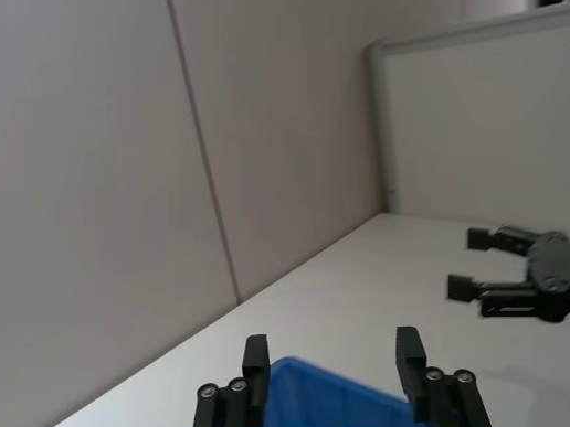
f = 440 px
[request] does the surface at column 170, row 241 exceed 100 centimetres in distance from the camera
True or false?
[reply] False.
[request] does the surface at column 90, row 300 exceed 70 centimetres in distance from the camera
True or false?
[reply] False.
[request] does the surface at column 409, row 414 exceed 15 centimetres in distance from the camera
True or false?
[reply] True.
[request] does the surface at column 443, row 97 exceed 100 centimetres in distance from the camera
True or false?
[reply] False.
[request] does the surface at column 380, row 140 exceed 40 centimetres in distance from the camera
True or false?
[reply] True.
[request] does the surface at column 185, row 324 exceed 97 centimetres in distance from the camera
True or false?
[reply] False.
